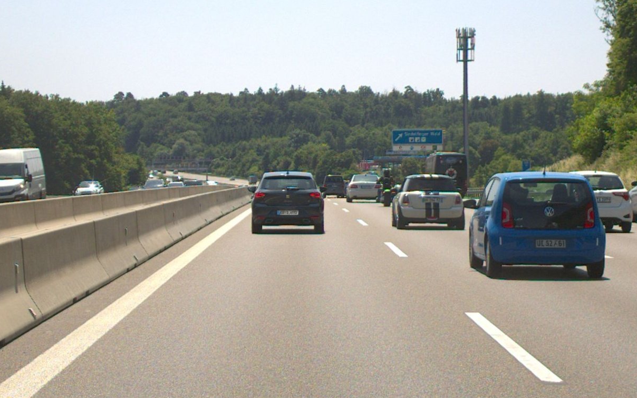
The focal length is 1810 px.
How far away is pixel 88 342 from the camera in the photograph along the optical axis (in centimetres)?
1566

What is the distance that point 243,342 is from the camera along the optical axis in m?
15.7

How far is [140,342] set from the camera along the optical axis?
15.7 metres

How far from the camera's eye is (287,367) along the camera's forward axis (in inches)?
541

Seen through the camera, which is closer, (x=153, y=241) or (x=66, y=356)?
(x=66, y=356)

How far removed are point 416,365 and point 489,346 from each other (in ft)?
5.00

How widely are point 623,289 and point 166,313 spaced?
6.71 m

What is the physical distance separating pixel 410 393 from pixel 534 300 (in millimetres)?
8684

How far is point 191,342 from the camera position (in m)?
15.6

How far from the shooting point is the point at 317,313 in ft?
61.5

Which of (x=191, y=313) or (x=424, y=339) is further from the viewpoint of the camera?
(x=191, y=313)

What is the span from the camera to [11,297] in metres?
15.8

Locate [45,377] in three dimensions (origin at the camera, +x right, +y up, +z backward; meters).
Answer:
(-1.98, -1.29, -13.11)

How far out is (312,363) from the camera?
46.4 feet

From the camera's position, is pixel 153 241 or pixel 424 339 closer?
pixel 424 339

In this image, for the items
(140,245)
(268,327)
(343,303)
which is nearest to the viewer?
(268,327)

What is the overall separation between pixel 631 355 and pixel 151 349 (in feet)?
13.0

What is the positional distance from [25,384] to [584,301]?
9.55 metres

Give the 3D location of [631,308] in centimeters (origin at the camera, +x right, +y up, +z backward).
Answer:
(341, -118, -1968)

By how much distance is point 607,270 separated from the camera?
23665 millimetres

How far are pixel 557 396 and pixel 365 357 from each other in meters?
2.77

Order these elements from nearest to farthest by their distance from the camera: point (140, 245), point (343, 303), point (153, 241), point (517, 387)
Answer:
point (517, 387) < point (343, 303) < point (140, 245) < point (153, 241)

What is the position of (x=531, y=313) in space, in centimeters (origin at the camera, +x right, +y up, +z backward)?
(221, -118, -1878)
